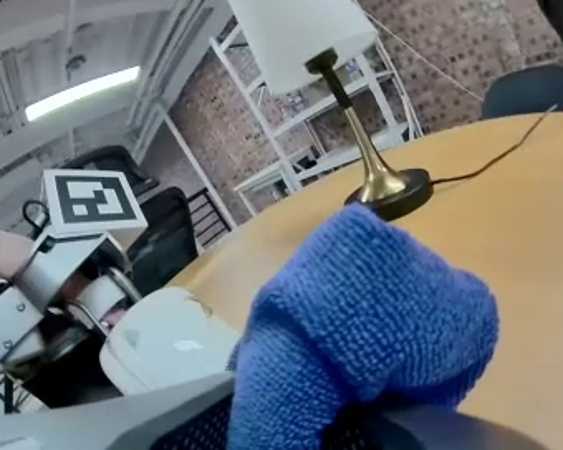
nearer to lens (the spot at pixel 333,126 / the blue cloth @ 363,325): The blue cloth @ 363,325
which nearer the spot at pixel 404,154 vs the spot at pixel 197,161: The spot at pixel 404,154
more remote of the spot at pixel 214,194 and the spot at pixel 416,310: The spot at pixel 214,194
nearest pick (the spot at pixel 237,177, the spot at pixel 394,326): The spot at pixel 394,326
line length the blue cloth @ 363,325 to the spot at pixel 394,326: 1 cm
